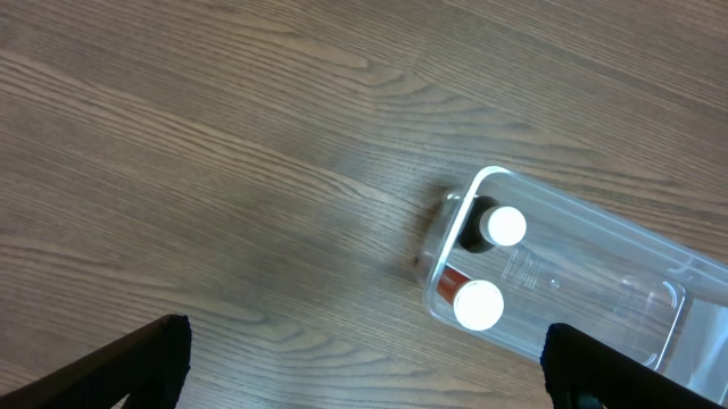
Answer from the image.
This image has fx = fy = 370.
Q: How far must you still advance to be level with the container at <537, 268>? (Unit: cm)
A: In the pointing direction, the distance still to close between the jaws and the container at <537, 268> is 25.6 centimeters.
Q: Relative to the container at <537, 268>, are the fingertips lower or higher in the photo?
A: In the photo, the fingertips appear lower than the container at <537, 268>.
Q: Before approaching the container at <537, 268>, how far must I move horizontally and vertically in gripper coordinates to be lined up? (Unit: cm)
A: To line the gripper up with the container at <537, 268> in its own frame, it should move 18.5 centimeters to the right and 16.4 centimeters down.
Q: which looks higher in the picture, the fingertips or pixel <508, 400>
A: In the picture, the fingertips appear higher than pixel <508, 400>.
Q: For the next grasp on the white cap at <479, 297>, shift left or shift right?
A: Relative to the end effector, the white cap at <479, 297> falls on the right.
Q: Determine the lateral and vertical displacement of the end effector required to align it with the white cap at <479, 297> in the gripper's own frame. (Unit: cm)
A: To line the gripper up with the white cap at <479, 297> in its own frame, it should move 7.7 centimeters to the right and 9.1 centimeters down.
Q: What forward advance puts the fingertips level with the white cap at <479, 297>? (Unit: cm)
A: The white cap at <479, 297> lies ahead of the gripper tips, along the gripper axis, by 12.4 centimeters.
